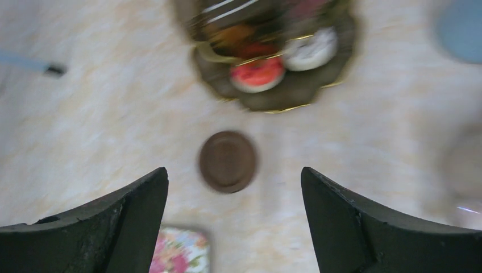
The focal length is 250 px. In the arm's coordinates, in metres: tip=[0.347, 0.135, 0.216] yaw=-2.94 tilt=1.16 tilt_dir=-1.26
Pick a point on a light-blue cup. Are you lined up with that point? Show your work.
Light-blue cup: pixel (459, 23)
Spot straight below the gripper: (269, 192)
Gap right in the picture ≈ 0.238 m
Gap up in the picture ≈ 0.191 m
Picture right, in the arm's axes = (cos(yaw), sin(yaw)) = (cos(-2.94), sin(-2.94)) = (-0.980, -0.200)
Picture up, in the arm's axes = (-sin(yaw), cos(yaw)) = (0.200, -0.980)
Move = gap right × picture right + gap up × picture up = 0.238 × (-0.980, -0.200) + 0.191 × (0.200, -0.980) = (-0.195, -0.235) m
Target = tip + move = (0.347, 0.135) + (-0.195, -0.235) = (0.152, -0.100) m
Distance to move = √((-0.195)² + (-0.235)²) = 0.305 m
Lined up (within 0.02 m)? 0.305 ≥ 0.02, so no
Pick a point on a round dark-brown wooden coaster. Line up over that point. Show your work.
Round dark-brown wooden coaster: pixel (228, 160)
Spot straight below the gripper: (269, 192)
Gap right in the picture ≈ -0.057 m
Gap up in the picture ≈ 0.043 m
Picture right, in the arm's axes = (cos(yaw), sin(yaw)) = (cos(-2.94), sin(-2.94)) = (-0.980, -0.200)
Picture up, in the arm's axes = (-sin(yaw), cos(yaw)) = (0.200, -0.980)
Move = gap right × picture right + gap up × picture up = -0.057 × (-0.980, -0.200) + 0.043 × (0.200, -0.980) = (0.064, -0.031) m
Target = tip + move = (0.347, 0.135) + (0.064, -0.031) = (0.411, 0.104) m
Distance to move = √(0.064² + (-0.031)²) = 0.071 m
Already lined up (within 0.02 m)? 0.071 ≥ 0.02, so no
